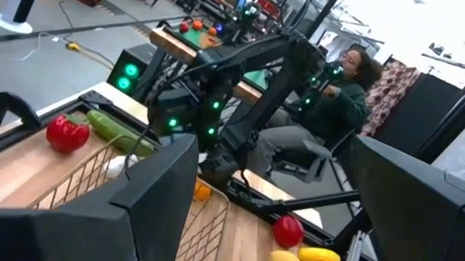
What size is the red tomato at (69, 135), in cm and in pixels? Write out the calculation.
Physical size ≈ 6.4 cm
Endpoints: (58, 117), (77, 147)
Size in pixels = √((77 - 58)² + (147 - 117)²) = 36 px
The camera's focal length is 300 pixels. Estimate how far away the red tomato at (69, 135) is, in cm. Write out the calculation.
Depth = focal length × physical size / size in pixels = 300 × 6.4 / 36 = 53.3 cm
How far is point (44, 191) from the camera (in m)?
0.460
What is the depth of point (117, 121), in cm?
71.2
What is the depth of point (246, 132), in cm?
67.4
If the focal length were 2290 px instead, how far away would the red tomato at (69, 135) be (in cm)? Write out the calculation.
Depth = focal length × physical size / size in pixels = 2290 × 6.4 / 36 = 407.1 cm
